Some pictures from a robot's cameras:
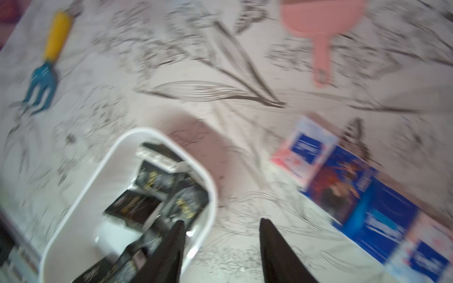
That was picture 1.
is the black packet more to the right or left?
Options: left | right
left
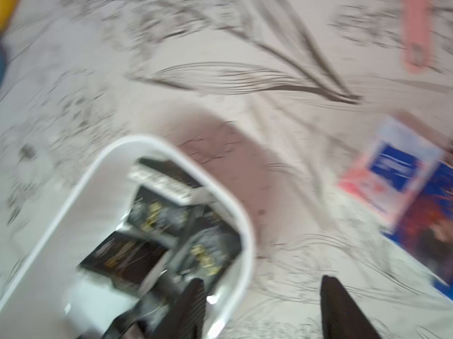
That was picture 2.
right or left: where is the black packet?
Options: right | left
left
